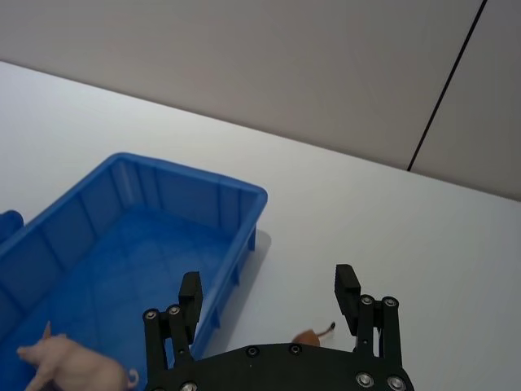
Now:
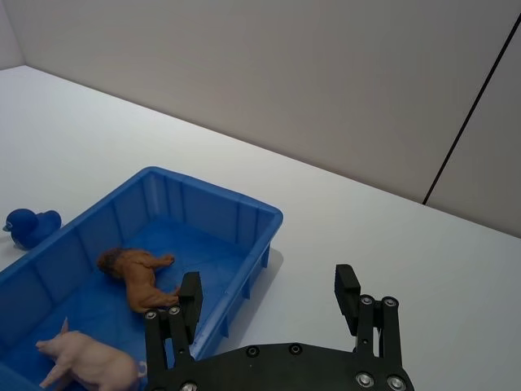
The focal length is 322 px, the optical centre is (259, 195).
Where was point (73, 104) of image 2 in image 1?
[27, 91]
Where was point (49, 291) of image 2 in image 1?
[15, 299]
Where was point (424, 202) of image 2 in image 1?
[408, 168]
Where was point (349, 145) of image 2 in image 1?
[329, 115]
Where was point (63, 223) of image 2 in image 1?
[25, 223]
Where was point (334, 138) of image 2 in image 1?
[313, 110]
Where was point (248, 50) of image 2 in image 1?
[215, 18]
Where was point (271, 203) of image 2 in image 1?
[253, 182]
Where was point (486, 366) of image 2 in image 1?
[481, 328]
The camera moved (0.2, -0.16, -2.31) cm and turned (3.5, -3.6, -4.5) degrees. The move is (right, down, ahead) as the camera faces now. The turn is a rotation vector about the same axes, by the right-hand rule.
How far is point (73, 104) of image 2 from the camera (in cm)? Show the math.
In image 1: (27, 91)
Lens distortion: small
With the camera's turn undone = (27, 91) rotated by (-3.5, 3.6, 4.5) degrees = (68, 100)
Shift in x = 68 - 73 = -5 px, too small to triangulate
Estimated depth ≈ 63.9 cm
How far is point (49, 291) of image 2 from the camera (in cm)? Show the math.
In image 1: (15, 299)
Lens distortion: small
With the camera's turn undone = (15, 299) rotated by (-3.5, 3.6, 4.5) degrees = (33, 298)
Shift in x = 33 - 49 = -16 px
Pixels from centre = 33 - 259 = -226 px
Depth = (focal length × move right - pixels from centre × move ahead) / shift = (322 × 0.2 - (-226) × (-2.31)) / (-16) = (64.4 - 522.06) / (-16) = -457.66 / (-16) = 28.6 cm
